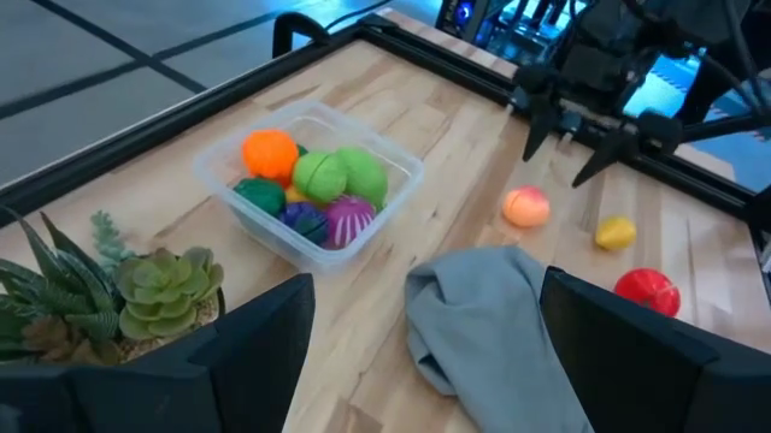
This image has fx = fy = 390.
<question>Suppose the yellow lemon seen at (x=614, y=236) and a cup placed at the exact middle of the image trade positions. Which way does the yellow lemon travel, left or right?</question>
<answer>left</answer>
<question>After a quarter turn counterclockwise, is the yellow lemon above or below the ribbed orange toy fruit seen at (x=269, y=148)?</question>
<answer>above</answer>
<question>If paint floods the photo upward from the bottom, does the yellow lemon stay clear of it longer than the ribbed orange toy fruit seen at (x=269, y=148)?</question>
<answer>no</answer>
